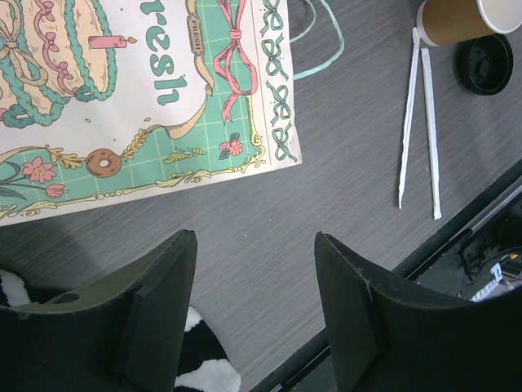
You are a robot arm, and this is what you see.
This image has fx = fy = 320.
The fingertips would draw level with the cup @ (446,22) after a forward move of 32.4cm.
The cup @ (446,22) lies to the gripper's right.
